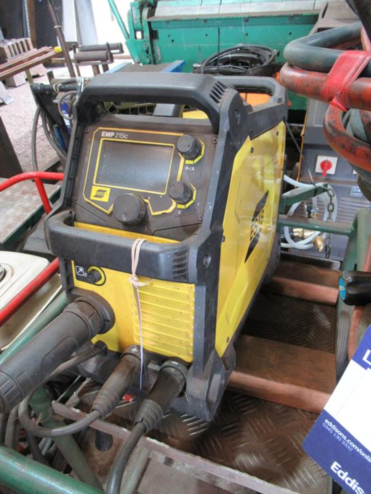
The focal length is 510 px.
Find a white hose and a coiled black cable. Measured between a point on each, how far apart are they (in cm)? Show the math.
White hose: at (294, 207), depth ~ 148.7 cm
Coiled black cable: at (241, 61), depth ~ 161.3 cm
Gap across the image ~ 48.9 cm
Depth gap = 161.3 - 148.7 = 12.6 cm
Total distance = sqrt(gap across the image**2 + depth gap**2) = sqrt(48.9**2 + 12.6**2) = 50.5 cm
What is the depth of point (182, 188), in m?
0.81
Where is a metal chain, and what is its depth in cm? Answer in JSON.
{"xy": [329, 219], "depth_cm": 148.2}
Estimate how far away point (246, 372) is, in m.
1.04
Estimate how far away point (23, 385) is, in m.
0.78
